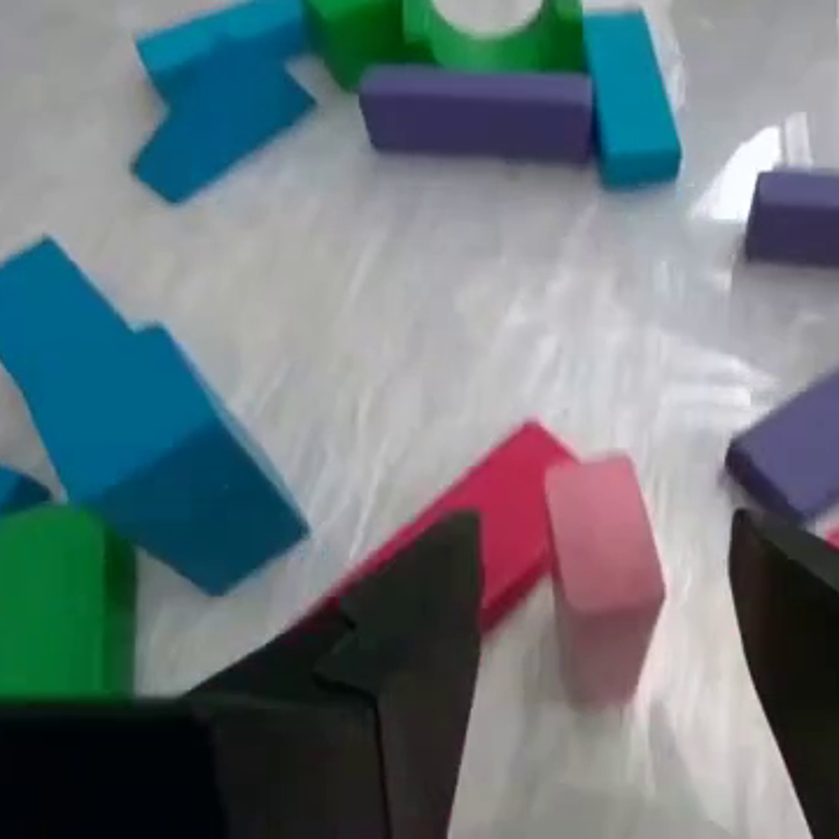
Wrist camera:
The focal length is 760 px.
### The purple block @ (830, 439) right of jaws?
yes

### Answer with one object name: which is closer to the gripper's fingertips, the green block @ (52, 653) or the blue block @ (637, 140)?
the green block

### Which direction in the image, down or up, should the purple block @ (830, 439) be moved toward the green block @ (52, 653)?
down

